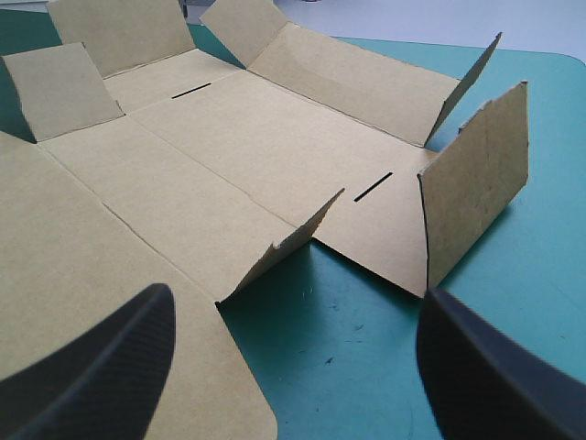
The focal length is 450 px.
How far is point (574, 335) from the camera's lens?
311mm

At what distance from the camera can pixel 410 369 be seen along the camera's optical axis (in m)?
0.286

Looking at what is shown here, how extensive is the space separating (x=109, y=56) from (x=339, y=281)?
0.413 m

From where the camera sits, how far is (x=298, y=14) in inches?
32.84

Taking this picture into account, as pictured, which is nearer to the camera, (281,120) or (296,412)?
(296,412)

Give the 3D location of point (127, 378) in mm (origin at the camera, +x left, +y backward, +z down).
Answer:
(33, -92, 36)

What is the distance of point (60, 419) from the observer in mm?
65

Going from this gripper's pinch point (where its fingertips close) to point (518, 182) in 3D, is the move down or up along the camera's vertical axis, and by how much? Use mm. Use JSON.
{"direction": "up", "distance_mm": 46}

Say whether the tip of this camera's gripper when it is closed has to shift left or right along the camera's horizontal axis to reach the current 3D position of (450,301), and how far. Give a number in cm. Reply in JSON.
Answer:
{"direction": "right", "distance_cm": 3.7}

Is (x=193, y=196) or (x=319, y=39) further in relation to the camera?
(x=319, y=39)

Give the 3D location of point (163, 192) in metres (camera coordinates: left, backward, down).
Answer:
(0.116, -0.409, -0.006)

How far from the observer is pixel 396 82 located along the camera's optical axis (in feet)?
1.748

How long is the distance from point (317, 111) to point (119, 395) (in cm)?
47.2

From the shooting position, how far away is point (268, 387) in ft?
0.892

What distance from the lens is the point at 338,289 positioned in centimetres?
33.4

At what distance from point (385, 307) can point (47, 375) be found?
0.895 feet

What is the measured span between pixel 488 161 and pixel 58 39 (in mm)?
607

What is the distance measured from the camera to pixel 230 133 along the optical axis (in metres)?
0.490

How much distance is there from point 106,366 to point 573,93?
67.0 cm

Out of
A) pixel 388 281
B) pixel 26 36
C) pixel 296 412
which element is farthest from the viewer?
pixel 26 36

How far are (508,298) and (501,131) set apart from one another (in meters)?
0.122

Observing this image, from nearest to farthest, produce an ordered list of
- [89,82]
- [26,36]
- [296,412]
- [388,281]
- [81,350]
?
[81,350] → [296,412] → [388,281] → [89,82] → [26,36]

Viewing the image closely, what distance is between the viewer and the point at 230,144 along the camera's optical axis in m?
0.474

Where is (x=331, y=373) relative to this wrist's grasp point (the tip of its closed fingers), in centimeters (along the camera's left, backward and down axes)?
(-2.3, -15.8, 7.6)

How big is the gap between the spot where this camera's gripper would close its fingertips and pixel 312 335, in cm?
18.8

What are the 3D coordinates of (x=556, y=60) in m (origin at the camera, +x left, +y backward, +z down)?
(-0.393, -0.679, -0.206)

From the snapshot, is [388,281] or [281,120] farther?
[281,120]
